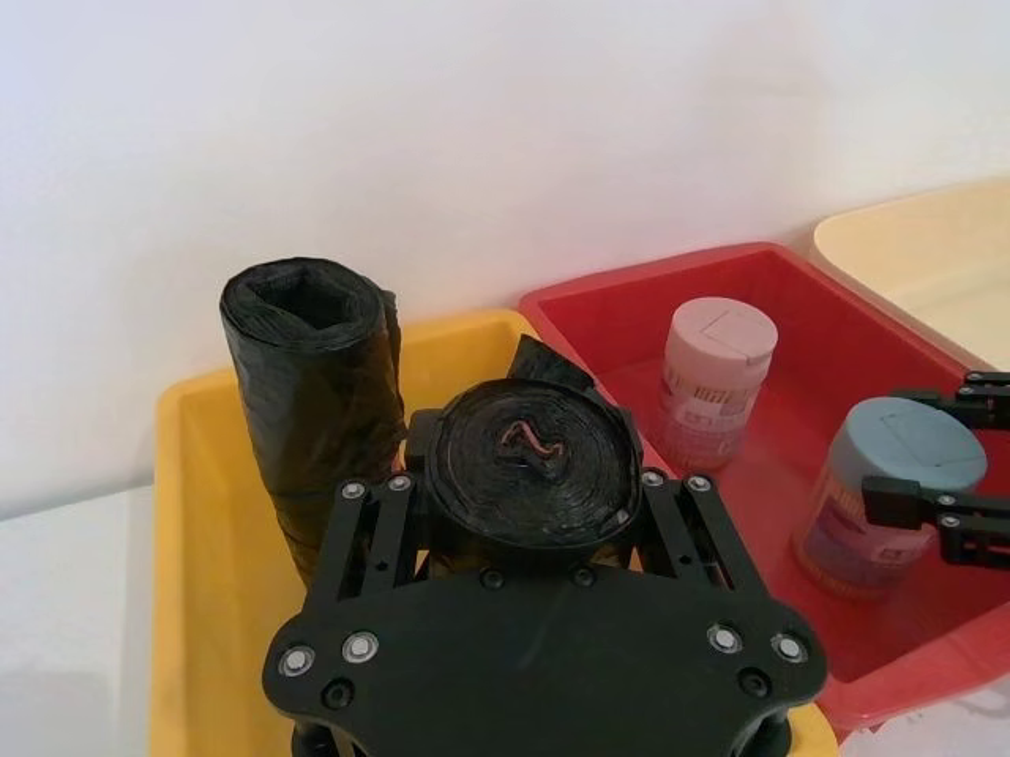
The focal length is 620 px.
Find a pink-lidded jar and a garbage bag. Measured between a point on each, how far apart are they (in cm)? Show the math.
Pink-lidded jar: at (720, 343), depth: about 29.9 cm
Garbage bag: at (310, 327), depth: about 17.2 cm
Offset in the image plane: about 15.8 cm
Depth offset = 29.9 - 17.2 = 12.7 cm
Distance = sqrt(offset in the image plane^2 + depth offset^2) = sqrt(15.8^2 + 12.7^2) = 20.3 cm
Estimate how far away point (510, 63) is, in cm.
27.5
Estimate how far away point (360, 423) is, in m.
0.187
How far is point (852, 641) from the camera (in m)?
0.269
